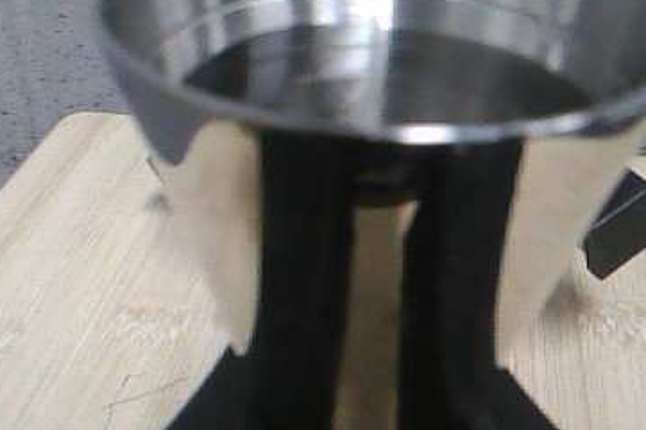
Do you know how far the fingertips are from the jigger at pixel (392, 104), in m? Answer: 0.041 m
